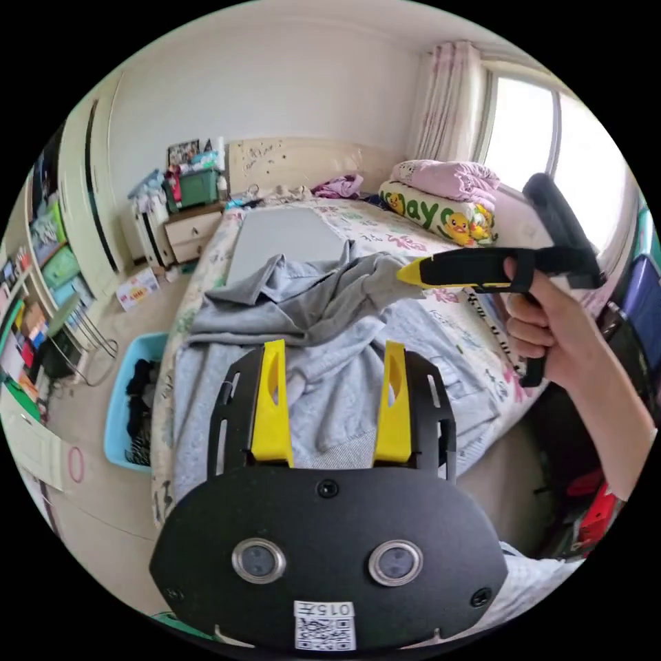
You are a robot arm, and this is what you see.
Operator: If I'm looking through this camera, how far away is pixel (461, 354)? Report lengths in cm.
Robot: 39 centimeters
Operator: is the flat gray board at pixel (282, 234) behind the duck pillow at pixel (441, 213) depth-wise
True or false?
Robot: false
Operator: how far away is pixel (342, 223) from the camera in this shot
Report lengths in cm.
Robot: 102 centimeters
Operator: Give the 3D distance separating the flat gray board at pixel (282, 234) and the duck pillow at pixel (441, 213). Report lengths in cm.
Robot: 102 centimeters
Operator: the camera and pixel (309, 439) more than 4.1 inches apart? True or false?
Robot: true
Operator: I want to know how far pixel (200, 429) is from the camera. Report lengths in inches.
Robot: 10 inches
